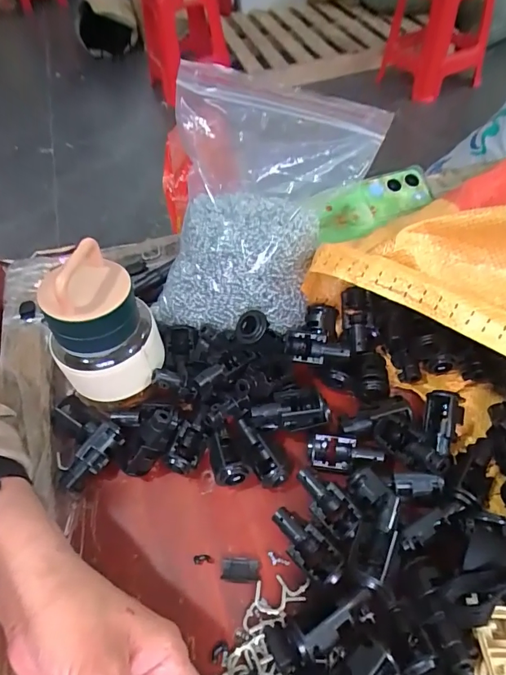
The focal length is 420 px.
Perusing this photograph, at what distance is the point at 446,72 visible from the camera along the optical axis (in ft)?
6.259

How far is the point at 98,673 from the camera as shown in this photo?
18.6 centimetres

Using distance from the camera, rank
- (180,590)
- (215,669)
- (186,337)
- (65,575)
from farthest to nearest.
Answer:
1. (186,337)
2. (180,590)
3. (215,669)
4. (65,575)

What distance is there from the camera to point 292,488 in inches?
12.01

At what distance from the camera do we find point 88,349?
0.952ft

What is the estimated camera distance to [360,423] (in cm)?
31.5

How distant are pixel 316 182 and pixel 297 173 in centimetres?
1.8

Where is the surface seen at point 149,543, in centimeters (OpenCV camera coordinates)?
(-7.0, 13.9, 28.6)

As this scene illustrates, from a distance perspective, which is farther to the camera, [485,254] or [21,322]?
[21,322]

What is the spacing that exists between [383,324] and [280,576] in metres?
0.209

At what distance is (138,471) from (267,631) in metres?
0.132

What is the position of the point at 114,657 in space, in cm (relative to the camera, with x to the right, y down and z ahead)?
(-6.3, 14.6, 19.3)

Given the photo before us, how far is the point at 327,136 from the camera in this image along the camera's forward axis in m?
0.347

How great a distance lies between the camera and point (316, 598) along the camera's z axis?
0.263 metres

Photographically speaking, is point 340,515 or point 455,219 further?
point 340,515

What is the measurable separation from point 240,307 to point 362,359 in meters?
0.107

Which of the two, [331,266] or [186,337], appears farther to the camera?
[186,337]

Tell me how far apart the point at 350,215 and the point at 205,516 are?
0.299 metres

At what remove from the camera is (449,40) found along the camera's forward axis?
5.793 feet

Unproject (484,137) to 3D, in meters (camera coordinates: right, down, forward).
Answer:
(0.462, -0.398, 0.841)

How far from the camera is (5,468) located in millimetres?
260

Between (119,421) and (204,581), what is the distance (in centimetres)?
13.0

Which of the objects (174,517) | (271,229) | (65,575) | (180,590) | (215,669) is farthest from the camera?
(271,229)
